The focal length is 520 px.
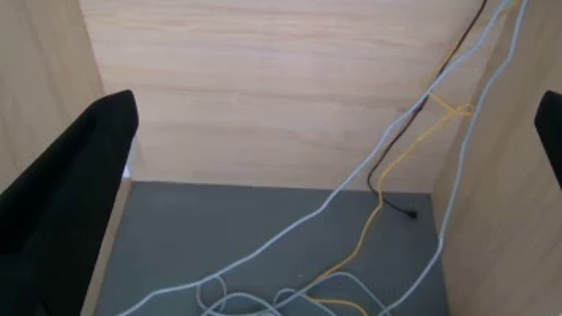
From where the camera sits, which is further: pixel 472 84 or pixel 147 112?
pixel 147 112

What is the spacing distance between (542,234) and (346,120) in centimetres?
46.2

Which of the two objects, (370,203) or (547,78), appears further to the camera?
(370,203)

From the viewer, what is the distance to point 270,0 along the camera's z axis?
0.901 meters

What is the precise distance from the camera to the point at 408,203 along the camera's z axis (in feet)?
4.256

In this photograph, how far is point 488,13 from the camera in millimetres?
879

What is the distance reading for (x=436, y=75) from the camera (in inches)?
39.65

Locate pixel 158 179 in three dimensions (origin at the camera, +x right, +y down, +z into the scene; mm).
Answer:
(-296, 50, 1321)

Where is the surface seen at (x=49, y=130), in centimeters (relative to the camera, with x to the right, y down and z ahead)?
(-36.4, -4.5, 85.6)

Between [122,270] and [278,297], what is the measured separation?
34.7 centimetres

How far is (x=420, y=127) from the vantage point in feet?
3.688

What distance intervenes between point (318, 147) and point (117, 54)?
0.469m

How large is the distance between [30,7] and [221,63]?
1.167 ft

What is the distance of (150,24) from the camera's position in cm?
95.7

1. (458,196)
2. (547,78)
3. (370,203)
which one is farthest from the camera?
(370,203)

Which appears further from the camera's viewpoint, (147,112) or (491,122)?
(147,112)

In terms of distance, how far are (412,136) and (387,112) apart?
9.6cm

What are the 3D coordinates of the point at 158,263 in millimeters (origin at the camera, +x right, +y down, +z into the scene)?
(-268, 231, 1207)

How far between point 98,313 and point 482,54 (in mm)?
926

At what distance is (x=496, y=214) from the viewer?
935mm

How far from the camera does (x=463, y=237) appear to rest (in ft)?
3.571

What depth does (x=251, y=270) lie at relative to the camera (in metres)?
1.199

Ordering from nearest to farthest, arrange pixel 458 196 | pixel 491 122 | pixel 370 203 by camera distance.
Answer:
1. pixel 491 122
2. pixel 458 196
3. pixel 370 203
